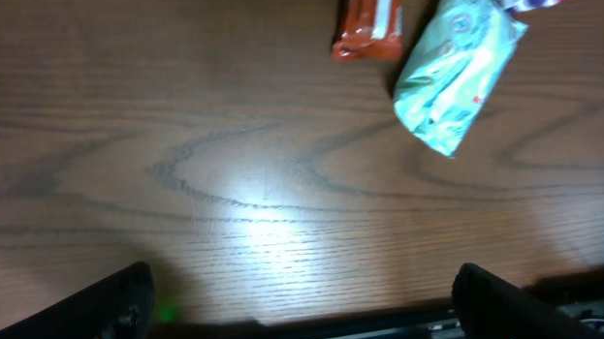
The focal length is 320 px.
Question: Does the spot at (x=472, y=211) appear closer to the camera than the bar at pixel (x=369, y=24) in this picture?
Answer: no

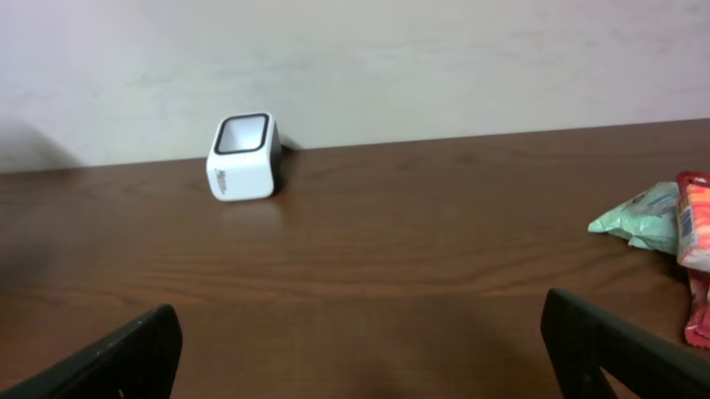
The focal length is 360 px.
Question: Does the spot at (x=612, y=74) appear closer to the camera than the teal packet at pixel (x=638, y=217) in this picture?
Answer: no

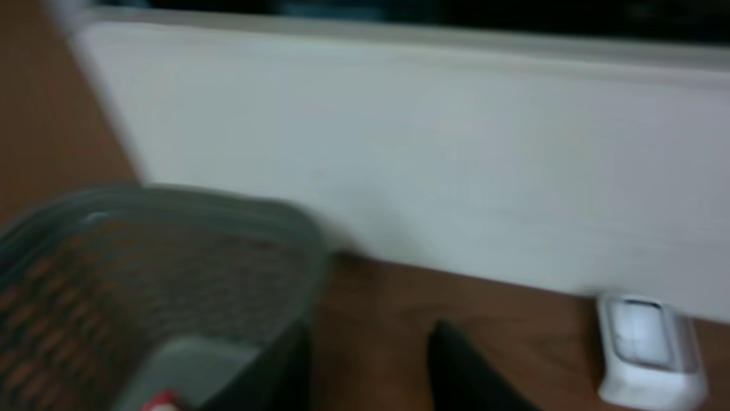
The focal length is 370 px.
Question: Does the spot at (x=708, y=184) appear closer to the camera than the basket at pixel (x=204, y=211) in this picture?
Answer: no

